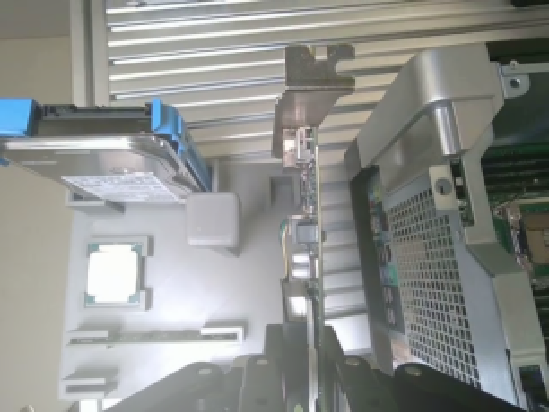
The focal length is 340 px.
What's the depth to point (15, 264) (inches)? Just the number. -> 45.8
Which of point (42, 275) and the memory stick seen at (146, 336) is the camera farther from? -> point (42, 275)
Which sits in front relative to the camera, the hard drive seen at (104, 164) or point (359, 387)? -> point (359, 387)
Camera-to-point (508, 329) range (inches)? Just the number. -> 5.8
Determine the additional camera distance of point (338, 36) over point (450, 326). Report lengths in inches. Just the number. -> 6.9
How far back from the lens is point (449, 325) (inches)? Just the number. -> 7.5
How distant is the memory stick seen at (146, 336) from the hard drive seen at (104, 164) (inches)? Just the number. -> 6.2
